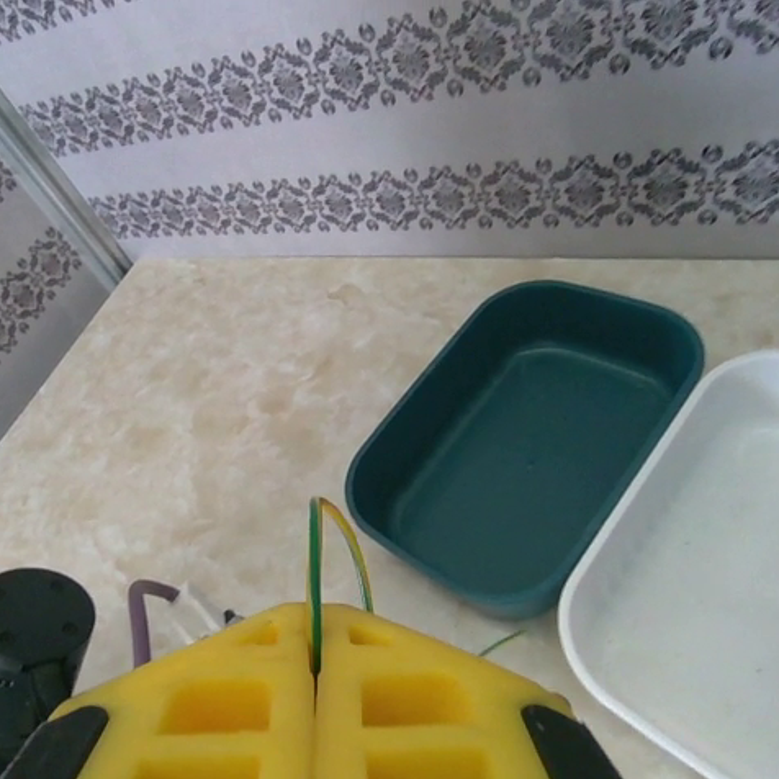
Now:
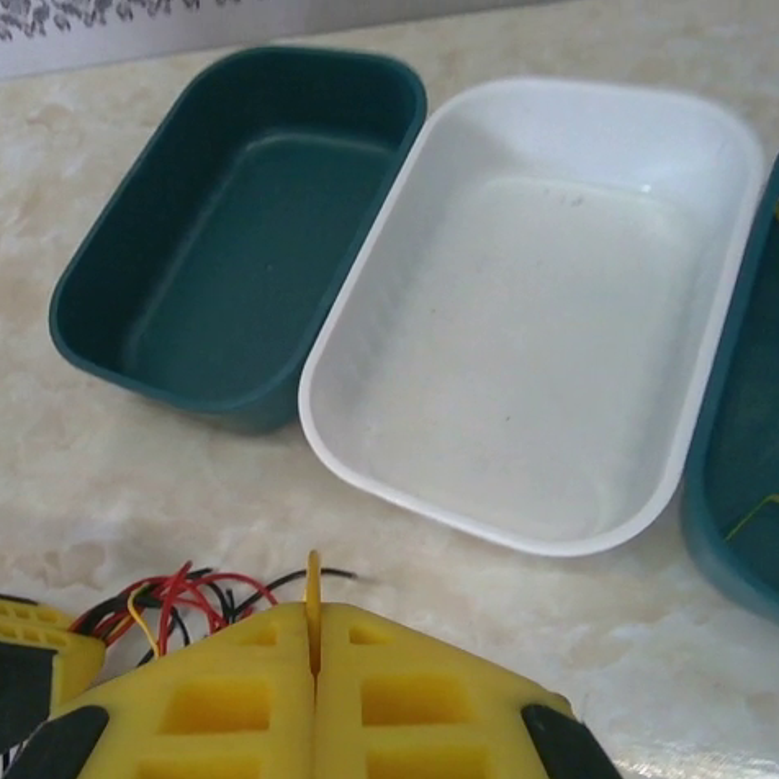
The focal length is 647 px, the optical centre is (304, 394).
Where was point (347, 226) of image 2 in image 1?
[607, 444]
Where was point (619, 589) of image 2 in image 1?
out of view
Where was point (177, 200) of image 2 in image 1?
[455, 394]
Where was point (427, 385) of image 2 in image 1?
[674, 614]
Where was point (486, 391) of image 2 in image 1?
[737, 636]
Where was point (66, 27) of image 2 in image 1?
[374, 228]
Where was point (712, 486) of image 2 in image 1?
out of view
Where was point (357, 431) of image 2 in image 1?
[599, 642]
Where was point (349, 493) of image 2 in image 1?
[584, 699]
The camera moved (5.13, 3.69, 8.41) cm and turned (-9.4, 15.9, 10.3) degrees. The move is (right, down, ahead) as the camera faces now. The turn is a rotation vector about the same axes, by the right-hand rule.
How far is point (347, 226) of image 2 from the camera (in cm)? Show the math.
Same point in image 1: (607, 444)
Lens distortion: small
Without the rotation = (607, 444) rotated by (9.4, -15.9, -10.3) degrees = (405, 302)
Disparity in y = 302 - 226 = 76 px
Pixels from centre = 302 - 394 = -92 px
Depth = (focal length * move down - pixels from centre * move ahead) / disparity = (647 * 3.69 - (-92) * 8.41) / 76 = (2387.43 - (-773.72)) / 76 = 3161.15 / 76 = 41.6 cm
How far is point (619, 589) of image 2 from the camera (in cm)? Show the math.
Same point in image 1: out of view, so can't triangulate
Depth by eye ≈ 29.1 cm
